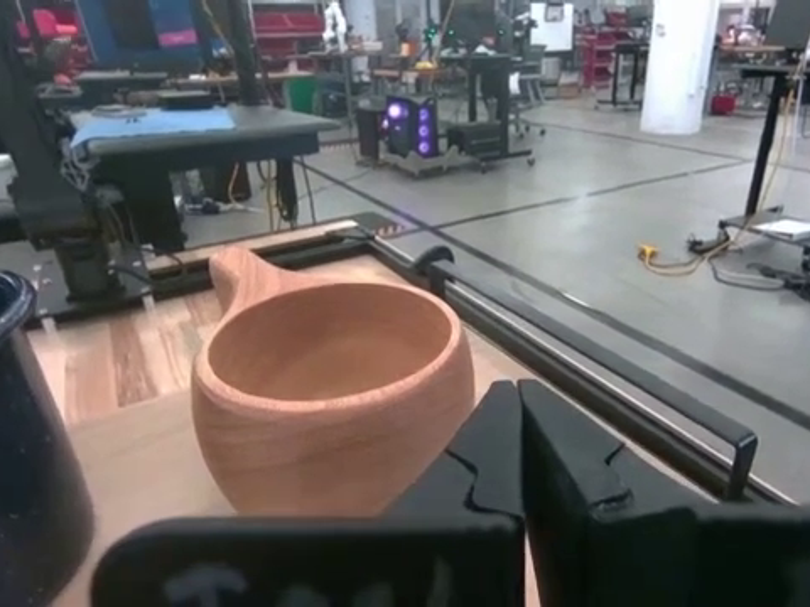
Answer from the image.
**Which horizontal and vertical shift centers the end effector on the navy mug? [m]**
0.136 m left and 0.048 m down to line up with the navy mug.

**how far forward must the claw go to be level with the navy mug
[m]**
0.025 m forward.

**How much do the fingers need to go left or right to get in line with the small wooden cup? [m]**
It comes to 0.060 m left.

